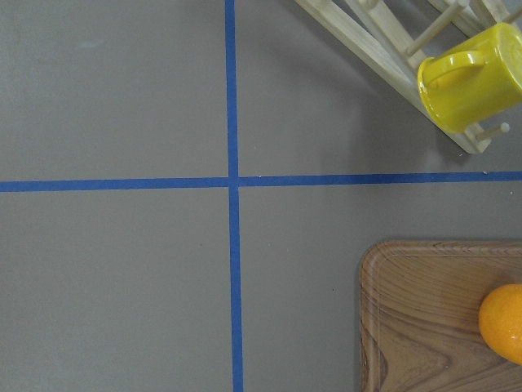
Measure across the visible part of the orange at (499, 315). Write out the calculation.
Physical span ≈ 6.0 cm
Edge pixels: (499, 287), (499, 354)
Apparent span = 354 - 287 = 67 px
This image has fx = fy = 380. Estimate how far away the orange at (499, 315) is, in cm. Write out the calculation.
Distance = focal length · physical span / apparent span = 380 · 6.0 / 67 = 34.0 cm
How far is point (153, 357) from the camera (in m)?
0.365
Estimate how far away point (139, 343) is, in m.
0.365
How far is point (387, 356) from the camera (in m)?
0.365
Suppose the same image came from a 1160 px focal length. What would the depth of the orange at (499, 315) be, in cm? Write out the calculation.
Distance = focal length · physical span / apparent span = 1160 · 6.0 / 67 = 103.9 cm
